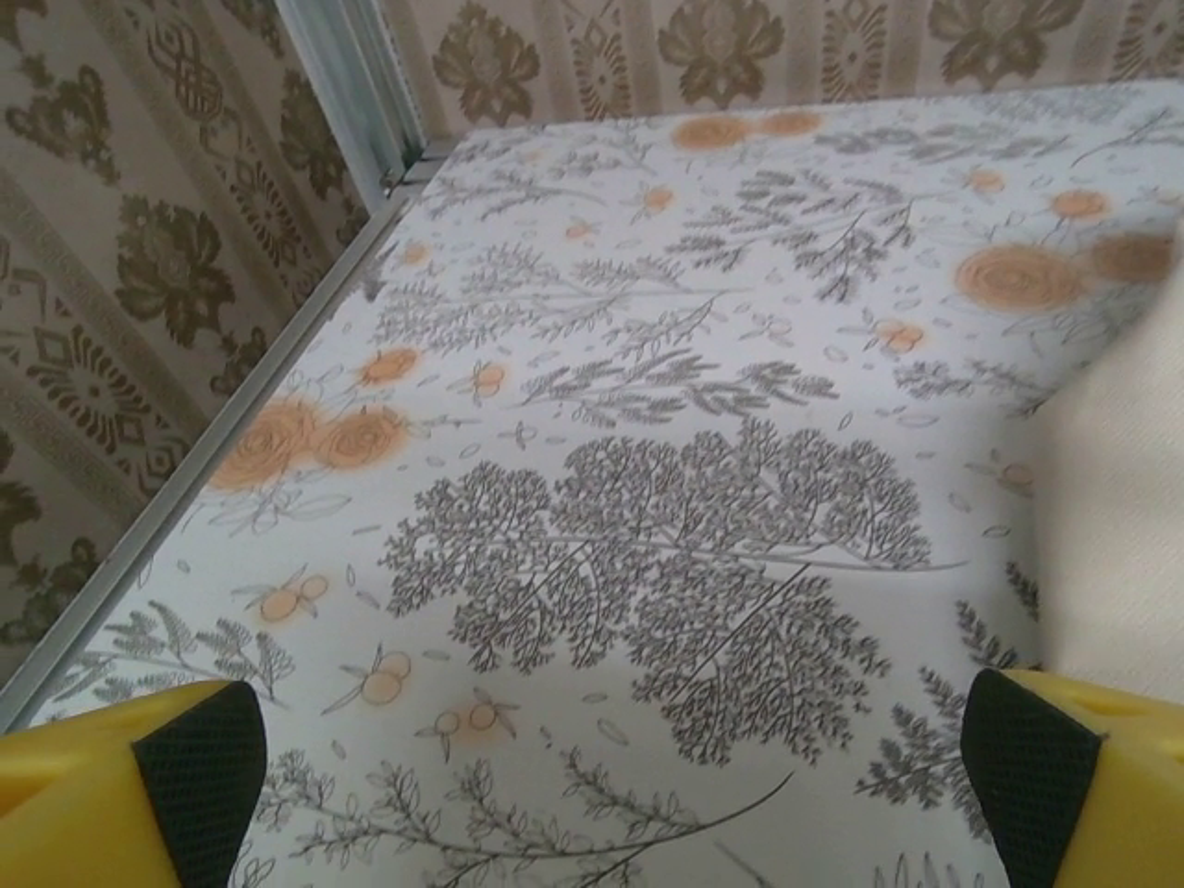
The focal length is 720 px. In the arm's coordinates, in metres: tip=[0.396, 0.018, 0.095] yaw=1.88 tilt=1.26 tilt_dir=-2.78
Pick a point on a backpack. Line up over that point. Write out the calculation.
Backpack: pixel (1120, 537)
Spot straight below the gripper: (671, 881)
Gap right in the image ≈ 0.101 m
Gap up in the image ≈ 0.051 m
Image right, in the arm's axes = (cos(yaw), sin(yaw)) = (cos(1.88), sin(1.88)) = (-0.304, 0.953)
Image up, in the arm's axes = (-sin(yaw), cos(yaw)) = (-0.953, -0.304)
Move = gap right × image right + gap up × image up = 0.101 × (-0.304, 0.953) + 0.051 × (-0.953, -0.304) = (-0.079, 0.081) m
Goal = tip + move = (0.396, 0.018) + (-0.079, 0.081) = (0.317, 0.099) m
Distance to move = √((-0.079)² + 0.081²) = 0.113 m
Lined up before moving (within 0.02 m)? 0.113 ≥ 0.02, so no
